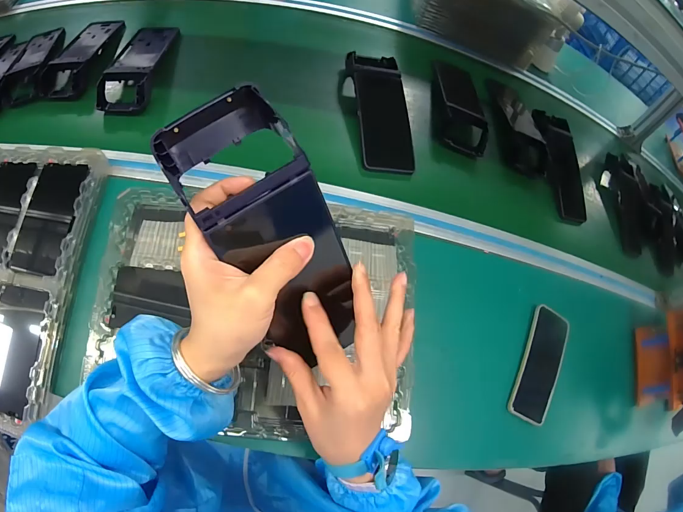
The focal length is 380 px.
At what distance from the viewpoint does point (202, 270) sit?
224mm

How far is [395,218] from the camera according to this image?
49.0 centimetres

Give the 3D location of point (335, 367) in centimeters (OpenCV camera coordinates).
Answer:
(-0.2, 7.5, 24.9)

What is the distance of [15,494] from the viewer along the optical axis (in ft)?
0.589

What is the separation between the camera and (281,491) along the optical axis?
384 millimetres

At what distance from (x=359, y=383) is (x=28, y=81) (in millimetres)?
660

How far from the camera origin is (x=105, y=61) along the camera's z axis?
0.488 m

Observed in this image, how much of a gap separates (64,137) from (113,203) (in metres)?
0.183

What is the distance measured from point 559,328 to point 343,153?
1.370 feet

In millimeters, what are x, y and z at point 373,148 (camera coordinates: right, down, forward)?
(50, -149, 516)

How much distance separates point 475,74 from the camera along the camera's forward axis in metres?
0.682

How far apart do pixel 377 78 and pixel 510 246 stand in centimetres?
31.5

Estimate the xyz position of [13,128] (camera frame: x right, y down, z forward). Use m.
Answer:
(-0.523, -0.231, 0.422)

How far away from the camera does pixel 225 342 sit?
0.224 meters

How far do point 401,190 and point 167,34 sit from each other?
1.555ft

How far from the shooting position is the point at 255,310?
0.731ft

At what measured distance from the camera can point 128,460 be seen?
253mm
